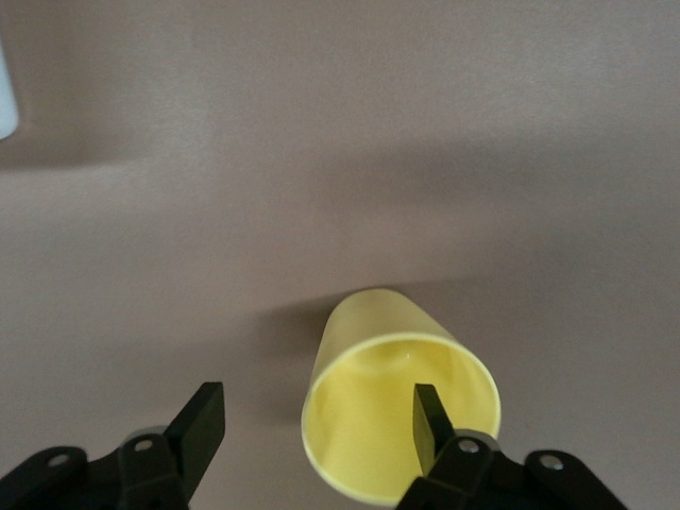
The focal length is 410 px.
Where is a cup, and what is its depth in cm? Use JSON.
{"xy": [367, 376], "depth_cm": 23.3}
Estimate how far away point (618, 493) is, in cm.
28.0
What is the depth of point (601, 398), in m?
0.26
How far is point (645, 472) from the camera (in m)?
0.28
